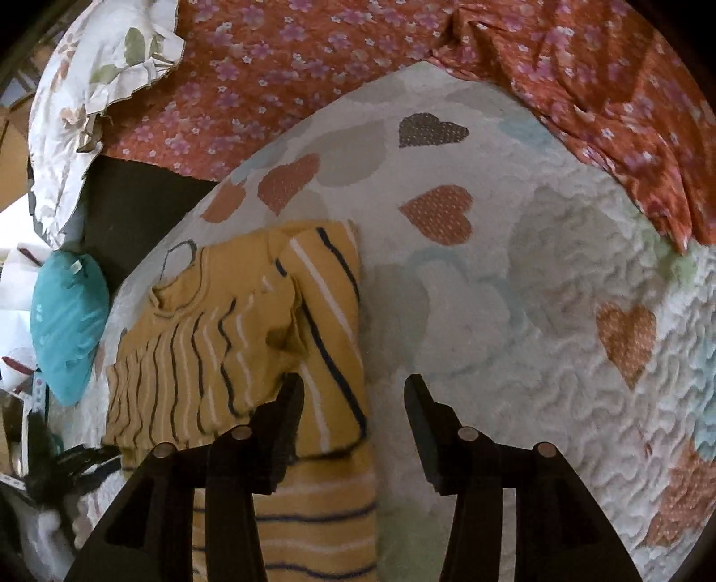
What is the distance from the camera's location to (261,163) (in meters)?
0.341

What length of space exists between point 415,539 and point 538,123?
0.367 metres

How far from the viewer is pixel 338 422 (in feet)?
0.484

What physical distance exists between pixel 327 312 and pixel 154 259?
1.365ft

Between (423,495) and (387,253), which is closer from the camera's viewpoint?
(423,495)

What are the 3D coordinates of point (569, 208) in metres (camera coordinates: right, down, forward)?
(0.165, -0.074, 0.152)

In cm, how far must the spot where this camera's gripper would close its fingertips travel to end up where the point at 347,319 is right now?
5.1

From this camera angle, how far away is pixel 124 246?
1.395 feet

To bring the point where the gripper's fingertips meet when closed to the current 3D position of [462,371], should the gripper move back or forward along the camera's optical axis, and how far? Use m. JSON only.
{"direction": "forward", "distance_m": 0.024}

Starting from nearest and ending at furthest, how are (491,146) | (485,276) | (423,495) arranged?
(423,495)
(485,276)
(491,146)

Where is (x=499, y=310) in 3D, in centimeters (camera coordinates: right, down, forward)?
(9.2, 0.2, 15.6)

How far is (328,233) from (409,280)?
0.229 feet

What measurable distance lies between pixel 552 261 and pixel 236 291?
0.259 m

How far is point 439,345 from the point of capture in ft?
0.544

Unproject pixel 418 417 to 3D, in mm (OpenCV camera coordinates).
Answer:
(24, 41, 95)

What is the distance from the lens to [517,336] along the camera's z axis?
145 millimetres

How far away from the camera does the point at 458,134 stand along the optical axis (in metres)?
0.219

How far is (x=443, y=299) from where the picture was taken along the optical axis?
0.175 metres

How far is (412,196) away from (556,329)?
0.496 feet

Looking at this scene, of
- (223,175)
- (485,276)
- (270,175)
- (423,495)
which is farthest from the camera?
(223,175)

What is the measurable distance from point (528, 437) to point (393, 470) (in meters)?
0.083

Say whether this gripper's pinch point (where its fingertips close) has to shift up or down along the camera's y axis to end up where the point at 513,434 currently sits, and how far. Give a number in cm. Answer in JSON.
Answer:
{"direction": "down", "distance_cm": 3.6}

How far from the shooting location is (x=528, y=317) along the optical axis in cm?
14.6

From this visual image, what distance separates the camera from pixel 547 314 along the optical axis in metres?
0.140

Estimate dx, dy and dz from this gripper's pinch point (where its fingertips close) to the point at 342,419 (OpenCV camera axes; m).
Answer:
(-0.007, 0.027, 0.019)

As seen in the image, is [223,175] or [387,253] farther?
[223,175]

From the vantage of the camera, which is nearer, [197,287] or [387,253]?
[387,253]
